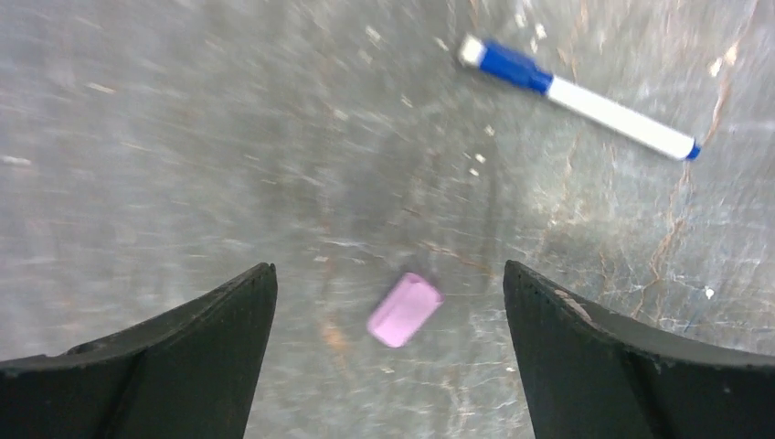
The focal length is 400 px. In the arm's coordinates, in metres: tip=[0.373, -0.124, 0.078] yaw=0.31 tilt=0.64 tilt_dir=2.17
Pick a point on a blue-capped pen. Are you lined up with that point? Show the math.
Blue-capped pen: at (485, 55)
Where the gripper would land if lowered vertically: (414, 224)
Offset right in the picture ~ 0.033 m
Offset up in the picture ~ 0.080 m
Picture right, in the arm's axes = (cos(yaw), sin(yaw)) = (cos(0.31), sin(0.31)) = (0.952, 0.305)
Picture up, in the arm's axes = (-sin(yaw), cos(yaw)) = (-0.305, 0.952)
Move = offset right * picture right + offset up * picture up = 0.033 * (0.952, 0.305) + 0.080 * (-0.305, 0.952) = (0.007, 0.086) m
Goal = tip + move = (0.373, -0.124) + (0.007, 0.086) = (0.380, -0.038) m
Length of the move = sqrt(0.007**2 + 0.086**2) = 0.086 m
Lined up (within 0.02 m)? 0.086 >= 0.02, so no
